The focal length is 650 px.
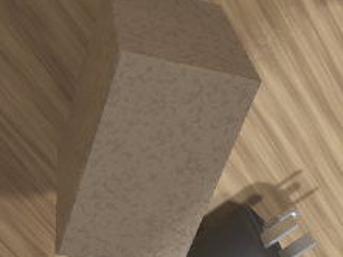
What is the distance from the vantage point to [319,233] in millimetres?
299

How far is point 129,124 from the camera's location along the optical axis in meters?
0.18

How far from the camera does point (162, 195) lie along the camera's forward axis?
201 millimetres

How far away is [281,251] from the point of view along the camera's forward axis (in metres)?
0.27

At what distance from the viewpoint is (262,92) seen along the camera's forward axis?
0.833ft
